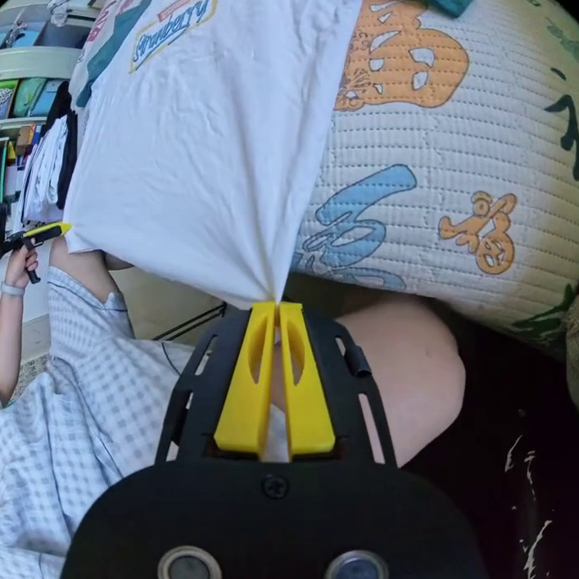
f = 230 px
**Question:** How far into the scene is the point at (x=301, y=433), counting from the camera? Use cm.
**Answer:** 5.7 centimeters

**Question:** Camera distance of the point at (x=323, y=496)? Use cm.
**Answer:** 3.8 centimeters

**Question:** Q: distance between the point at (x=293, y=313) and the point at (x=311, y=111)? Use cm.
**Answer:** 13.6 centimeters

